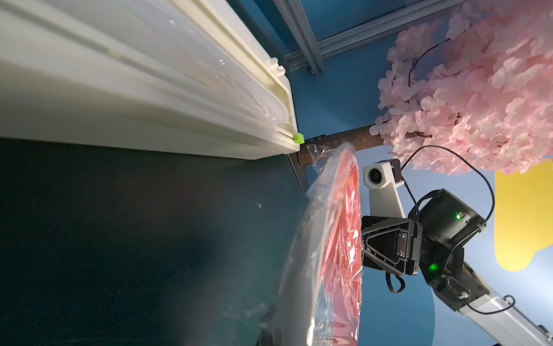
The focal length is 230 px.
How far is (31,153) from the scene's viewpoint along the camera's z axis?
11.6 cm

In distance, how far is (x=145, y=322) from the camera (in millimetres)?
147

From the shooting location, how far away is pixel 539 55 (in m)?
0.331

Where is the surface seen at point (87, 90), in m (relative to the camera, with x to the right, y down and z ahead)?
(-0.061, -0.025, 0.079)

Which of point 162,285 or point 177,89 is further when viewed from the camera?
point 162,285

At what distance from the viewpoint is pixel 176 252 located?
0.595ft

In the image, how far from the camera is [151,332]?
0.149 metres

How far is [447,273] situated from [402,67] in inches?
16.35

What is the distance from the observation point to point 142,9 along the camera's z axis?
10.2 cm

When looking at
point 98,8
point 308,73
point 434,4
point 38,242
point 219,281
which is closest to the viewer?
point 98,8

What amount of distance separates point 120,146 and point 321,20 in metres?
0.517

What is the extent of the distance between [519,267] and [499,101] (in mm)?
510

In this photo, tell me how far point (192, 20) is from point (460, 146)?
532 millimetres

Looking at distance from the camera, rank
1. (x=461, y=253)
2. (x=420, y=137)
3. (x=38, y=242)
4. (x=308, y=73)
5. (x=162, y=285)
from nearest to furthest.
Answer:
1. (x=38, y=242)
2. (x=162, y=285)
3. (x=461, y=253)
4. (x=420, y=137)
5. (x=308, y=73)

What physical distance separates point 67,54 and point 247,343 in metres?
0.274

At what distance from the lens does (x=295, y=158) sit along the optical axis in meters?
0.551

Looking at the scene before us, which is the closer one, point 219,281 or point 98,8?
point 98,8

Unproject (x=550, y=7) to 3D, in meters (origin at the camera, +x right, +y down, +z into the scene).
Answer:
(0.441, -0.247, 0.376)

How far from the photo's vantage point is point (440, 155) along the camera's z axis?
45.5cm

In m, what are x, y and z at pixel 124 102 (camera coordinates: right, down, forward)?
(-0.058, -0.024, 0.091)

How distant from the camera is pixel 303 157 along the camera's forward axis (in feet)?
1.886

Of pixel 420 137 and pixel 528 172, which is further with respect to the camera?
pixel 528 172

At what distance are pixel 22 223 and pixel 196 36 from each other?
0.121 m
